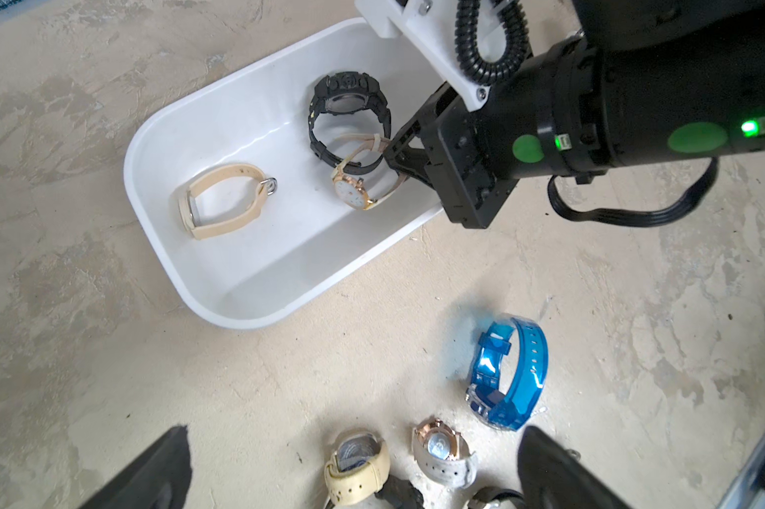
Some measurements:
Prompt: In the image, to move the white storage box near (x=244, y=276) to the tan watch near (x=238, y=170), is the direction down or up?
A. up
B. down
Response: A

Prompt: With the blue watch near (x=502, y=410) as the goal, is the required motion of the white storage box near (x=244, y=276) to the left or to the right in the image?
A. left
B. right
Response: B

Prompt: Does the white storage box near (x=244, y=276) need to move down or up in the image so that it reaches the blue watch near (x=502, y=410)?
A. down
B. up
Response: A

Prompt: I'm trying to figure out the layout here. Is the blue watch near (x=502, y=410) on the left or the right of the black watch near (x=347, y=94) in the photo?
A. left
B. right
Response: B

